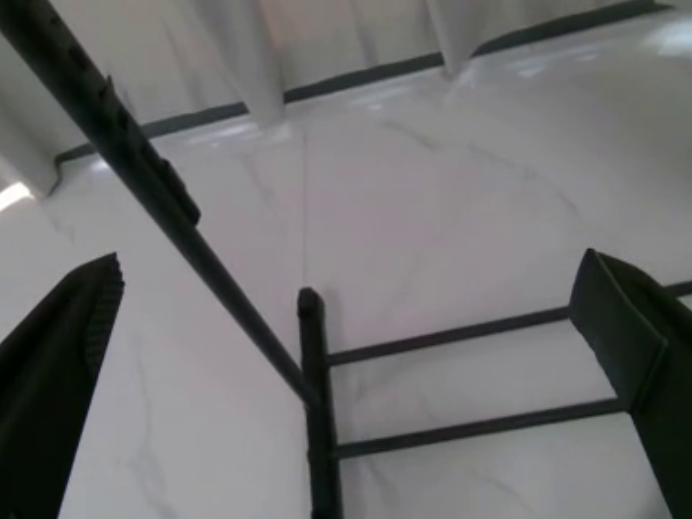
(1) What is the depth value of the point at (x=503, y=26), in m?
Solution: About 1.162 meters.
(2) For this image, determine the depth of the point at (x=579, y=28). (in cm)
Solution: About 115.2 centimeters.
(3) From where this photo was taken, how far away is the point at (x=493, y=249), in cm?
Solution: About 95.1 centimeters.
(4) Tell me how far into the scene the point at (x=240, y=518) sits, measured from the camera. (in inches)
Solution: About 31.8 inches.
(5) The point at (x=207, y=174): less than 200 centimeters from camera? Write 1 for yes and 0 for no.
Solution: 1
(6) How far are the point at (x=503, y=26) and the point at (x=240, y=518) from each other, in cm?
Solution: About 98.5 centimeters.
